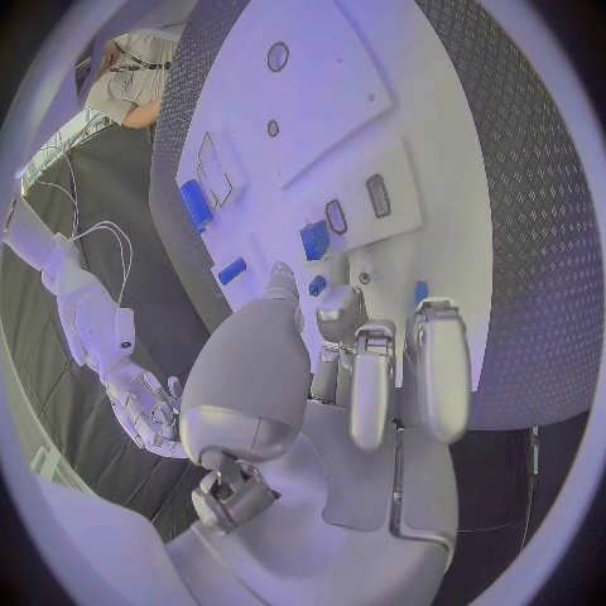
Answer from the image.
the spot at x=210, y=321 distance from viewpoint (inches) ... 20.1
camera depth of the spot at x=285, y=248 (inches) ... 7.2
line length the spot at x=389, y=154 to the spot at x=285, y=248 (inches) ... 4.9
